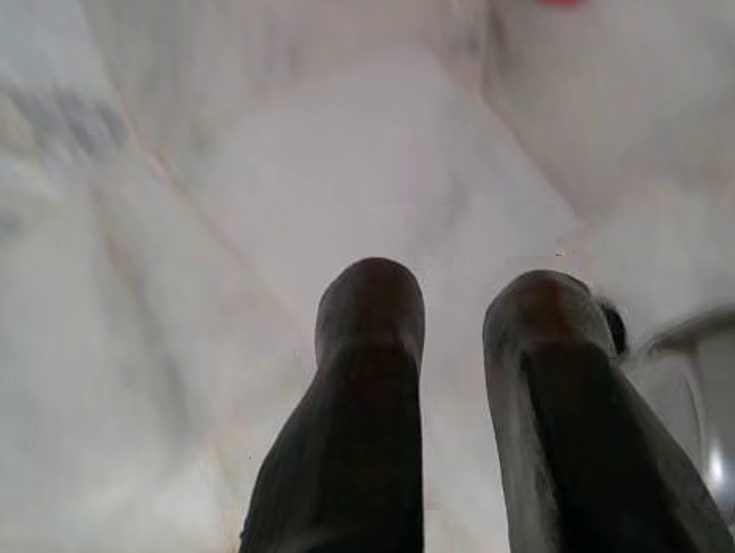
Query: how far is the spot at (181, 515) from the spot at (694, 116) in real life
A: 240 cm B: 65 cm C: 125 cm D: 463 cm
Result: B
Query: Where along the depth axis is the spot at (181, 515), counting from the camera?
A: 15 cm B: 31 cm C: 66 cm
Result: C
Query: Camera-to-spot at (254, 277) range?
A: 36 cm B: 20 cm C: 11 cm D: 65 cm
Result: D
